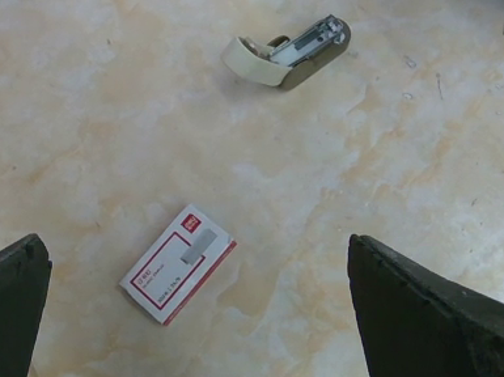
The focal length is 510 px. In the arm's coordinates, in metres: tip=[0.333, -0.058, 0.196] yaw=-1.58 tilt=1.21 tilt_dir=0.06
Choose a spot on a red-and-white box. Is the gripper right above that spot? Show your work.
Red-and-white box: at (193, 248)
Spot straight below the gripper: (253, 309)
Offset right in the image ≈ -0.034 m
Offset up in the image ≈ 0.037 m
Image right, in the arm's axes = (cos(yaw), sin(yaw)) = (cos(-1.58), sin(-1.58)) = (-0.009, -1.000)
Image up, in the arm's axes = (-sin(yaw), cos(yaw)) = (1.000, -0.009)
Move = offset right × image right + offset up × image up = -0.034 × (-0.009, -1.000) + 0.037 × (1.000, -0.009) = (0.037, 0.034) m
Goal = tip + move = (0.333, -0.058) + (0.037, 0.034) = (0.370, -0.024) m
Distance to move = √(0.037² + 0.034²) = 0.050 m
Lined up (within 0.02 m)? 0.050 ≥ 0.02, so no
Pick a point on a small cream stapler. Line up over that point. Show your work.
Small cream stapler: at (280, 64)
Spot straight below the gripper: (253, 309)
Offset right in the image ≈ 0.026 m
Offset up in the image ≈ 0.145 m
Image right, in the arm's axes = (cos(yaw), sin(yaw)) = (cos(-1.58), sin(-1.58)) = (-0.009, -1.000)
Image up, in the arm's axes = (-sin(yaw), cos(yaw)) = (1.000, -0.009)
Move = offset right × image right + offset up × image up = 0.026 × (-0.009, -1.000) + 0.145 × (1.000, -0.009) = (0.145, -0.027) m
Goal = tip + move = (0.333, -0.058) + (0.145, -0.027) = (0.478, -0.085) m
Distance to move = √(0.145² + (-0.027)²) = 0.147 m
Lined up already (within 0.02 m)? 0.147 ≥ 0.02, so no
